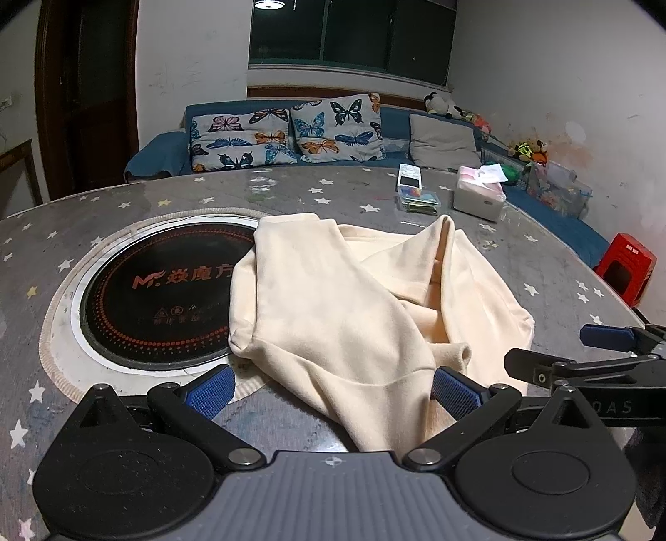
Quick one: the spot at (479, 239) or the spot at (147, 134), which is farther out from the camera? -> The spot at (147, 134).
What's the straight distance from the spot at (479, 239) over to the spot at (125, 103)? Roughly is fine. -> ~8 ft.
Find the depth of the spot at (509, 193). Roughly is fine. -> ~5 ft.
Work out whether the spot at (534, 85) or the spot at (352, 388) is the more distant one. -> The spot at (534, 85).
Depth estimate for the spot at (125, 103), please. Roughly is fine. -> ~5 ft.
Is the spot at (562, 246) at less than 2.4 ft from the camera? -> Yes.
